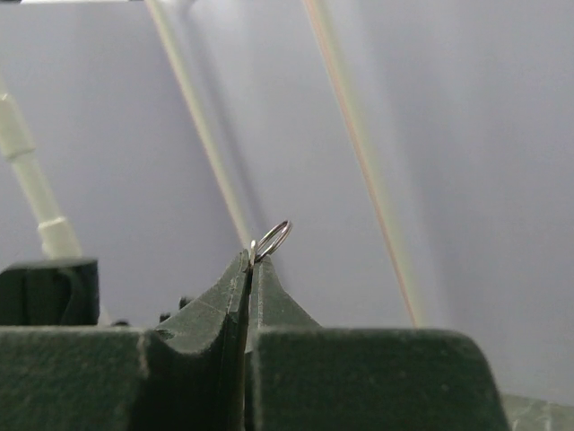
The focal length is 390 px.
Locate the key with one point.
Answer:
(273, 239)

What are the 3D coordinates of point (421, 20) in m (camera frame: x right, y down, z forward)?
(0.184, -0.269, 0.541)

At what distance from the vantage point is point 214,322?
0.081 metres

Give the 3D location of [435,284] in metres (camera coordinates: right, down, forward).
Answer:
(0.246, 0.114, 0.660)

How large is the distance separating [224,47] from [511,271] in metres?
0.648

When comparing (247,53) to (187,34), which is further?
(187,34)

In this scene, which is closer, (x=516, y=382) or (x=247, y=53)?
(x=516, y=382)

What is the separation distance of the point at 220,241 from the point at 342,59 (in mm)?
457

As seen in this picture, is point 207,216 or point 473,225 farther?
point 207,216

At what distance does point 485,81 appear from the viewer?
51.6 cm

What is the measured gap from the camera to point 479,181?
56.2 cm

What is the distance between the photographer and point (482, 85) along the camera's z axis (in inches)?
20.50

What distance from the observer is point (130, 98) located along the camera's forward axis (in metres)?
0.751

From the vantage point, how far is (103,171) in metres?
0.701

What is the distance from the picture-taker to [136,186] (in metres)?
0.742

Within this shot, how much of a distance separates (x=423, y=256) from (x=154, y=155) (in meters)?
0.542

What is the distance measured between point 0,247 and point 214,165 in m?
0.430

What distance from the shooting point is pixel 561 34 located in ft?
1.488
